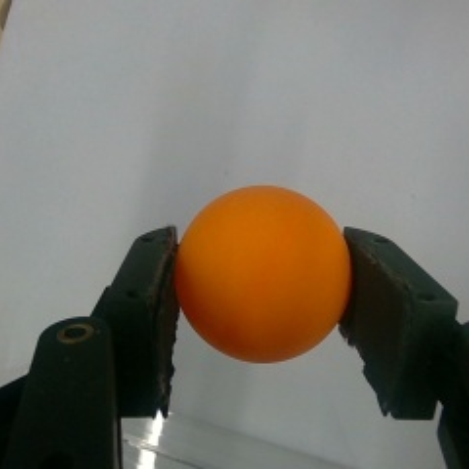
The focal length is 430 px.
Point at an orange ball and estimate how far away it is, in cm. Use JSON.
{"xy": [260, 276], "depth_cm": 7.5}
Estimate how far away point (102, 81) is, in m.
0.355
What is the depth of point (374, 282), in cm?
7.5
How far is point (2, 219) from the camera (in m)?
0.360
